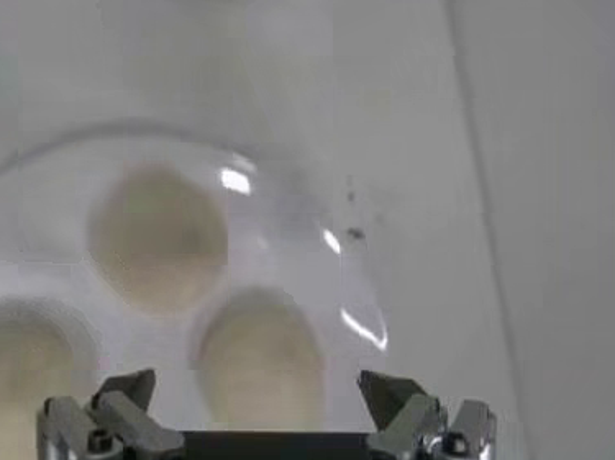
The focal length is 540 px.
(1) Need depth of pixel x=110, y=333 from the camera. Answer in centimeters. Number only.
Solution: 29.6
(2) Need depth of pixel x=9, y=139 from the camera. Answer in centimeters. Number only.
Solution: 28.3
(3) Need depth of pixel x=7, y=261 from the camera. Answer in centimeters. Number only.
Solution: 27.2
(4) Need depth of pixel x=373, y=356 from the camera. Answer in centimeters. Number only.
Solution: 38.5
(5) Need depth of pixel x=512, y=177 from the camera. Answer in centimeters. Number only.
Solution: 49.6
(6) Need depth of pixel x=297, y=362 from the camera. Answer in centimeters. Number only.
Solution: 35.5
